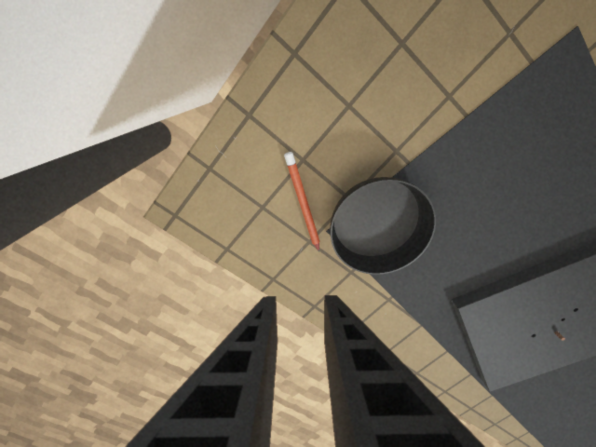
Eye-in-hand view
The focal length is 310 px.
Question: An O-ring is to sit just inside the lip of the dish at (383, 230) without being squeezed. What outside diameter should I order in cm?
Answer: 9.1

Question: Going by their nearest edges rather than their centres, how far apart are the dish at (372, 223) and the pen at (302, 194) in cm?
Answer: 1.6

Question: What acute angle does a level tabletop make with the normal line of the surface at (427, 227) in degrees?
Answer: 9

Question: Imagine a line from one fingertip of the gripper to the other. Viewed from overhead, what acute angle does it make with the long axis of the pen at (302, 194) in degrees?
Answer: 74

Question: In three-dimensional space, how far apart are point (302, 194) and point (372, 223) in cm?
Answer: 7.3

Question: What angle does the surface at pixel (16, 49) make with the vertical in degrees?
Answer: 0

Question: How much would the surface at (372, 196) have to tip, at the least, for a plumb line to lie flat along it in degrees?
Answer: 90

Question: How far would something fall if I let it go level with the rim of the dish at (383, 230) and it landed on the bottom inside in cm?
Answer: 2.3

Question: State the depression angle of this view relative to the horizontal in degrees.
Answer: 64

